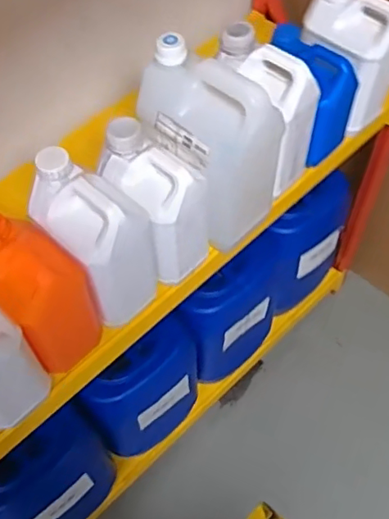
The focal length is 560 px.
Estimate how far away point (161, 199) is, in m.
0.757
